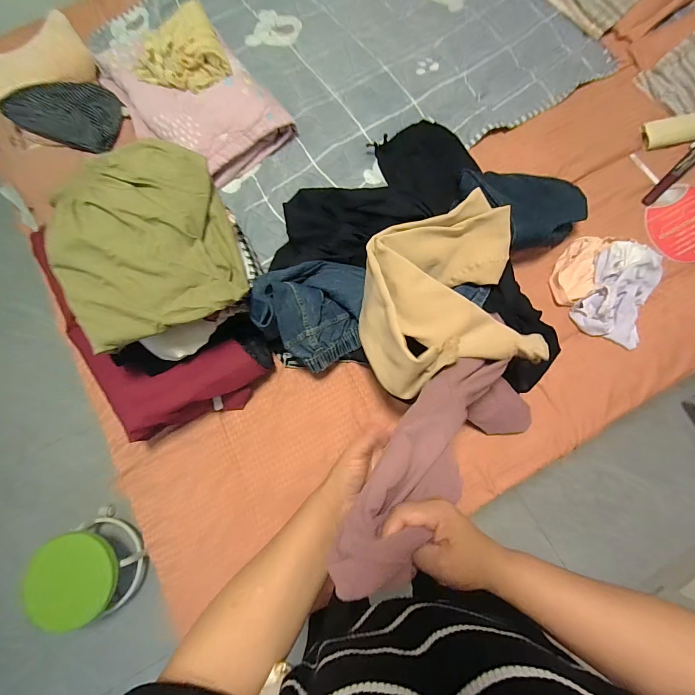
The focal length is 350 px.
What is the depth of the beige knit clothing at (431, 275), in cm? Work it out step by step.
Endpoints: (477, 188), (526, 359)
Actual size ≈ 31.8 cm
Size in pixels = sqrt((526 - 477)^2 + (359 - 188)^2) = 178 px
Depth = focal length * actual size / size in pixels = 350 * 31.8 / 178 = 62.5 cm
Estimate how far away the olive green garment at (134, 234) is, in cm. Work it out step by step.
Endpoints: (106, 153), (173, 326)
Actual size ≈ 30.5 cm
Size in pixels = sqrt((173 - 106)^2 + (326 - 153)^2) = 186 px
Depth = focal length * actual size / size in pixels = 350 * 30.5 / 186 = 57.4 cm
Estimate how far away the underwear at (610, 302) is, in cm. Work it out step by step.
Endpoints: (634, 241), (600, 337)
Actual size ≈ 23.0 cm
Size in pixels = sqrt((634 - 600)^2 + (337 - 241)^2) = 102 px
Depth = focal length * actual size / size in pixels = 350 * 23.0 / 102 = 78.9 cm
